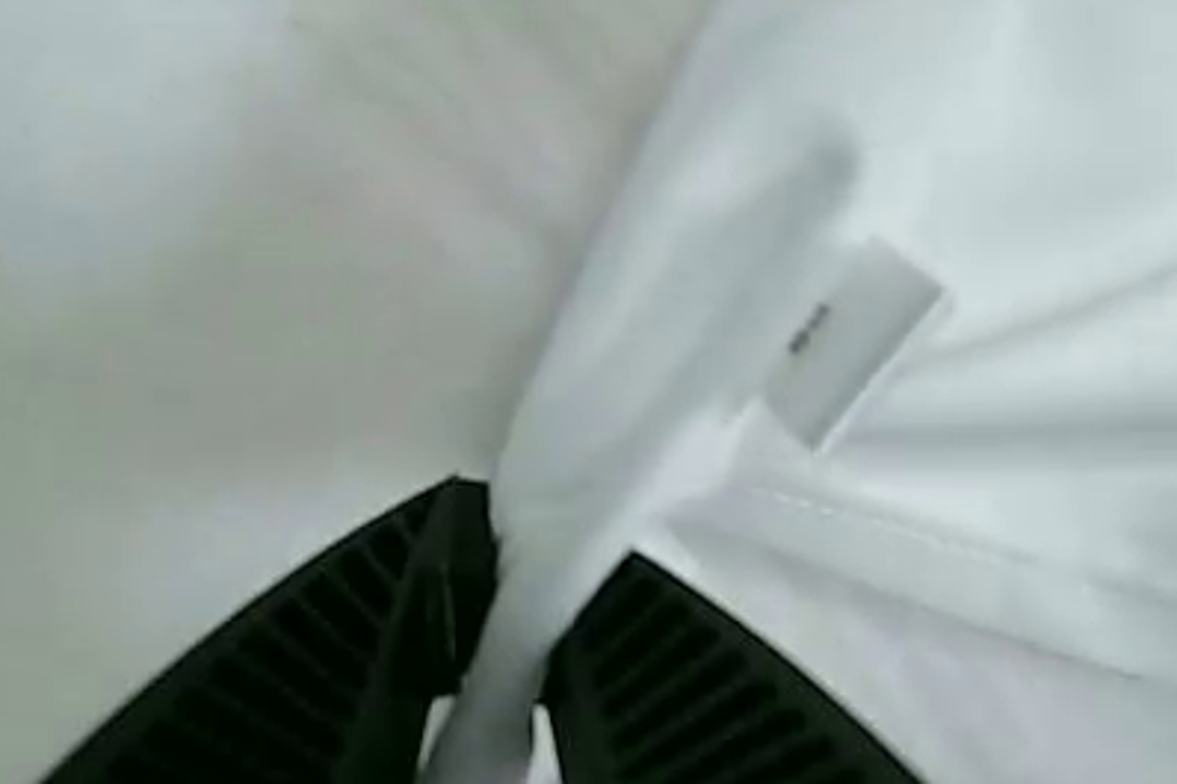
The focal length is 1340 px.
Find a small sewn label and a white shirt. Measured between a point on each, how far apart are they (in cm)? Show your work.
Small sewn label: at (847, 335), depth ≈ 15.3 cm
White shirt: at (1048, 16), depth ≈ 15.1 cm
Difference in the image plane ≈ 4.2 cm
Depth difference = 15.3 − 15.1 = 0.2 cm
Straight-line distance = √(difference in the image plane² + depth difference²) = √(4.2² + 0.2²) = 4.2 cm
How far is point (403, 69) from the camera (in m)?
0.164
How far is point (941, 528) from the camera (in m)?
0.172
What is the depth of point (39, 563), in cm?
19.4
